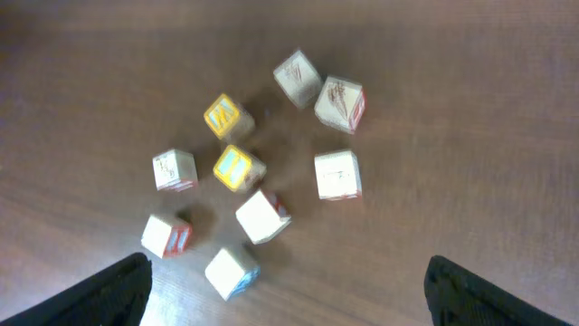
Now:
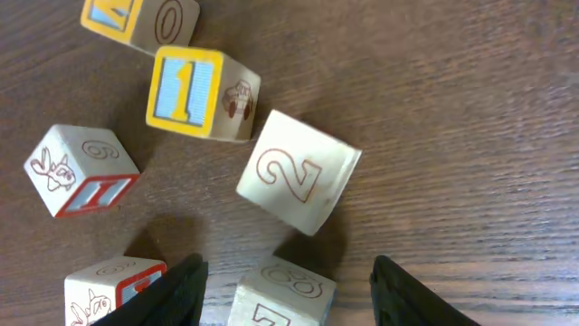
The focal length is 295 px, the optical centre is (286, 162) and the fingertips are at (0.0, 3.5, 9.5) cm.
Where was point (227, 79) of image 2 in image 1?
[250, 168]
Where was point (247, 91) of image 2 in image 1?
[257, 173]
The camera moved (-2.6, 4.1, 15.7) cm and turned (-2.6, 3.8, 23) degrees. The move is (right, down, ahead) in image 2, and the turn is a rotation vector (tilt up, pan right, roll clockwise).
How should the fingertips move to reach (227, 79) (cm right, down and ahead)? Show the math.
In image 1: (250, 168)
Lens distortion: small
Corrected for the turn = (250, 168) rotated by (2.6, -3.8, -23) degrees = (233, 173)
Disparity in y = 173 - 79 = 94 px
Pixels from centre = 173 - 162 = 11 px
Depth = (focal length * move down - pixels from centre * move ahead) / disparity = (295 * 4.1 - 11 * 15.7) / 94 = (1209.5 - 172.7) / 94 = 1036.8 / 94 = 11.0 cm
Right of the camera = (x - centre x) * depth / focal length = (227 - 286) * 11.0 / 295 = -2.2 cm
Down from the camera = (y - centre y) * depth / focal length = (79 - 162) * 11.0 / 295 = -3.1 cm
From the fingertips = (right, down, depth) - fingertips = (-2.2, -3.1, 11.0) - (0.0, 3.5, 9.5) = (-2.2, -6.6, 1.5) cm
Between the fingers? no
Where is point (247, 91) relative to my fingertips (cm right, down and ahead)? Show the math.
In image 1: (257, 173)
Lens distortion: small
Corrected for the turn = (257, 173) rotated by (2.6, -3.8, -23) degrees = (242, 174)
Disparity in y = 174 - 91 = 83 px
Pixels from centre = 174 - 162 = 12 px
Depth = (focal length * move down - pixels from centre * move ahead) / disparity = (295 * 4.1 - 12 * 15.7) / 83 = (1209.5 - 188.4) / 83 = 1021.1 / 83 = 12.3 cm
Right of the camera = (x - centre x) * depth / focal length = (247 - 286) * 12.3 / 295 = -1.6 cm
Down from the camera = (y - centre y) * depth / focal length = (91 - 162) * 12.3 / 295 = -3.0 cm
From the fingertips = (right, down, depth) - fingertips = (-1.6, -3.0, 12.3) - (0.0, 3.5, 9.5) = (-1.6, -6.5, 2.8) cm
Between the fingers? no
